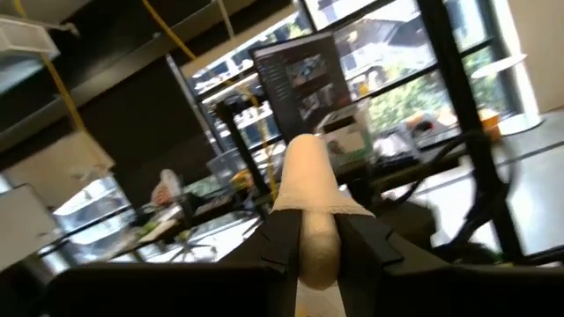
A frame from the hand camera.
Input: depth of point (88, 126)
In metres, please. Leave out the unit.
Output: 3.54
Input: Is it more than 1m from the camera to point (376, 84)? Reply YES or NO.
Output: YES
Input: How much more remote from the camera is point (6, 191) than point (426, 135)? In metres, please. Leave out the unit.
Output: 2.49
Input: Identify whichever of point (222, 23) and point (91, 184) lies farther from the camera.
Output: point (91, 184)
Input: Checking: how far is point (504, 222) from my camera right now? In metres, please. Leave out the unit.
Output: 0.56
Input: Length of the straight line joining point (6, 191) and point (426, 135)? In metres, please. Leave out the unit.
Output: 4.78
